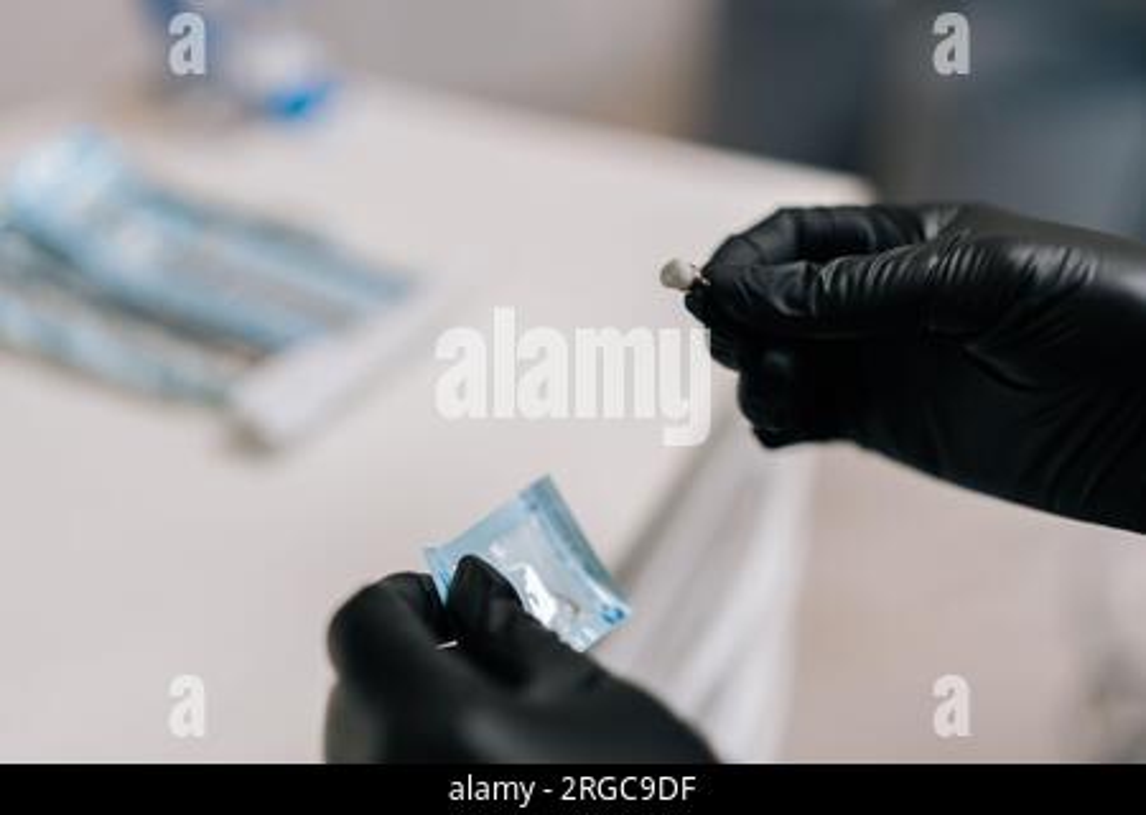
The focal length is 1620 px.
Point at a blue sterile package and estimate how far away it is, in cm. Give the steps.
Location: (541, 564)
Endpoints: (480, 523), (622, 620)
Size in the image = √((622 − 480)² + (620 − 523)²) = 172 px
Real size ≈ 4.7 cm
Depth = focal length × real size / size in the image = 1620 × 4.7 / 172 = 44.3 cm
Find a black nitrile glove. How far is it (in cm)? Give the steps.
Location: (480, 681)
Endpoints: (332, 650), (709, 752)
Size in the image = √((709 − 332)² + (752 − 650)²) = 391 px
Real size ≈ 9.6 cm
Depth = focal length × real size / size in the image = 1620 × 9.6 / 391 = 39.8 cm
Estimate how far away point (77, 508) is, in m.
0.59
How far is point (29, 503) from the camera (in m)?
0.59
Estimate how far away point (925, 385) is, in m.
0.51
